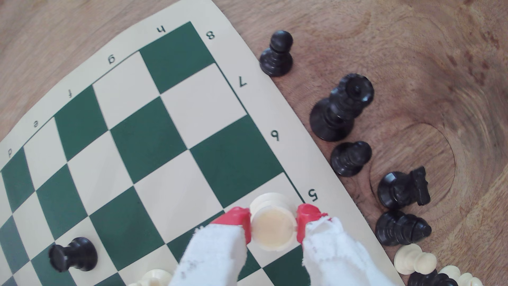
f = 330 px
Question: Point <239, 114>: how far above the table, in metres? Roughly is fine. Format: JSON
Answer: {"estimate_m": 0.00}

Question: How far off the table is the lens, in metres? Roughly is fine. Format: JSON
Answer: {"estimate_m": 0.17}

